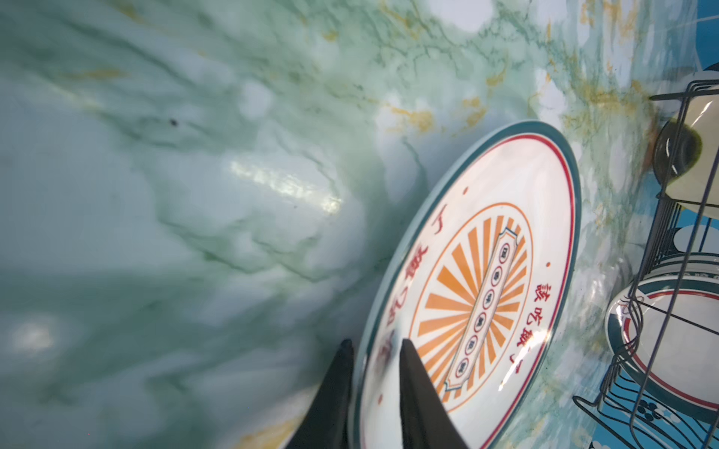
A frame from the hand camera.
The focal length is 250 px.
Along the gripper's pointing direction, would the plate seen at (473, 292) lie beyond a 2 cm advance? yes
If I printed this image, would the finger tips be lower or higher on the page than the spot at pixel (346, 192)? lower
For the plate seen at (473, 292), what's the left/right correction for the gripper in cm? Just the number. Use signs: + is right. +5.4
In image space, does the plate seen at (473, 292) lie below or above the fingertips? above
